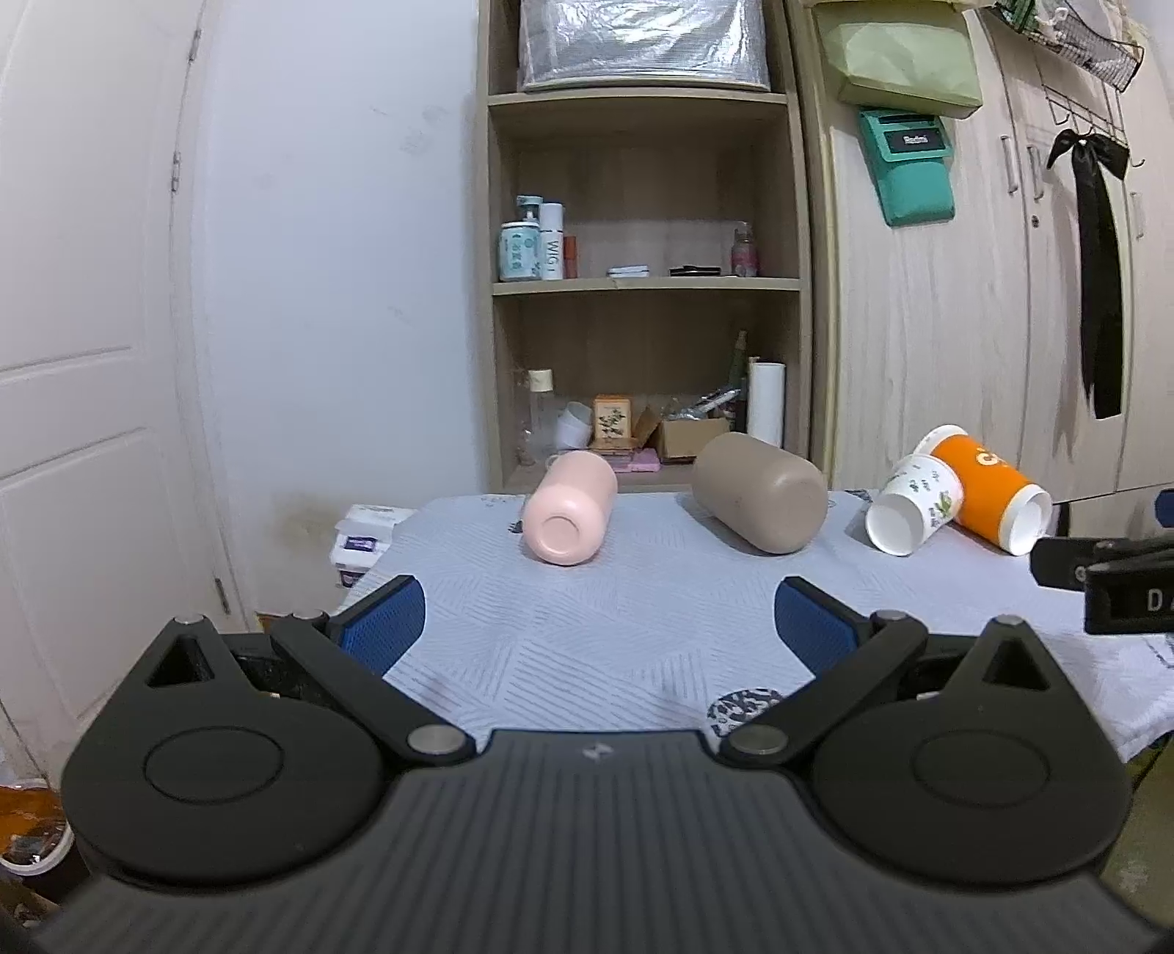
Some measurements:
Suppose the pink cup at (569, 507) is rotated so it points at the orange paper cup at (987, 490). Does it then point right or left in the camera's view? right
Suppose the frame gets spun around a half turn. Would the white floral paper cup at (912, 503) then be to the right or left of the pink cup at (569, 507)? left
